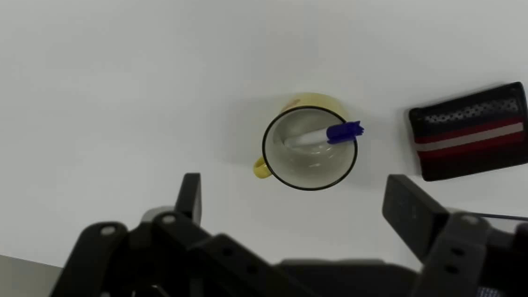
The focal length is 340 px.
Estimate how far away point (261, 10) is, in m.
0.40
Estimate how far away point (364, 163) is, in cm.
43.9
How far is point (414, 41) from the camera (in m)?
0.37
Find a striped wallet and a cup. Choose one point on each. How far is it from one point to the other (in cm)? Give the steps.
Striped wallet: pixel (468, 128), depth ≈ 36.4 cm
Cup: pixel (310, 167), depth ≈ 39.9 cm
Offset across the image ≈ 16.5 cm
Depth offset = 39.9 - 36.4 = 3.5 cm
Straight-line distance = √(offset across the image² + depth offset²) = √(16.5² + 3.5²) = 16.9 cm
